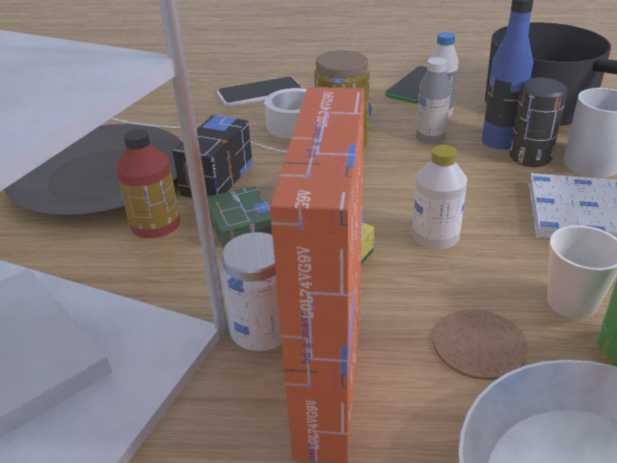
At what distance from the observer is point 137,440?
22.85 inches

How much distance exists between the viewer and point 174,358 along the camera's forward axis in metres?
0.65

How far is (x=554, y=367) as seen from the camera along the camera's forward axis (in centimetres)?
58.8

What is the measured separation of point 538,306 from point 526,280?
46mm

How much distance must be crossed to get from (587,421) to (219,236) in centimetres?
48.5

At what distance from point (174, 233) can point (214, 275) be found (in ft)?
0.77

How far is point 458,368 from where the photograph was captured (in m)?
0.64

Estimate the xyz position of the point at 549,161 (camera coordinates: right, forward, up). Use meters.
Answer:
(0.372, 0.959, 0.108)

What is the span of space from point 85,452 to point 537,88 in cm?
75.0

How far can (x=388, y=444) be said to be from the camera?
576 millimetres

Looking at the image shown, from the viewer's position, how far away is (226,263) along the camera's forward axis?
61.9 cm

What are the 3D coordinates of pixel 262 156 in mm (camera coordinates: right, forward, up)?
(-74, 1016, 121)

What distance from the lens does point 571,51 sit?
45.58 inches

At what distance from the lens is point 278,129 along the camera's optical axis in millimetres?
1059

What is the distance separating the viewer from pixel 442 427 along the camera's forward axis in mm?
588

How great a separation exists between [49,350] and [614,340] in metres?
0.57

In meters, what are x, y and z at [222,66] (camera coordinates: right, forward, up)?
(-0.182, 1.334, 0.349)
